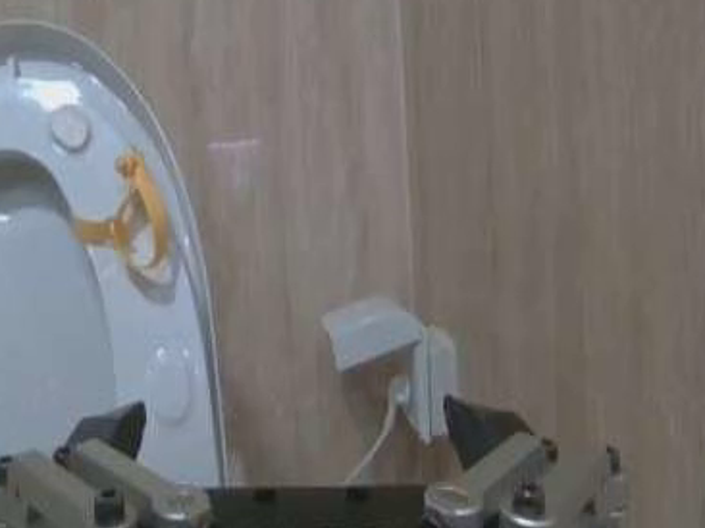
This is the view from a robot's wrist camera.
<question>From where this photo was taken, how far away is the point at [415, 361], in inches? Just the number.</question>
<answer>31.0</answer>
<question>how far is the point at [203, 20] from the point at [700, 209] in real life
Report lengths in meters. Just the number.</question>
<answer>0.638</answer>
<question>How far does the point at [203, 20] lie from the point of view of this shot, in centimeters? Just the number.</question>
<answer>83.6</answer>
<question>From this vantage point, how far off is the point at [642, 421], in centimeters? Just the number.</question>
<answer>46.4</answer>
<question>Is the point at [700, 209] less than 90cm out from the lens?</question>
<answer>Yes</answer>
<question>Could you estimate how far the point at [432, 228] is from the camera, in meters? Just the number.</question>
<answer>0.836</answer>
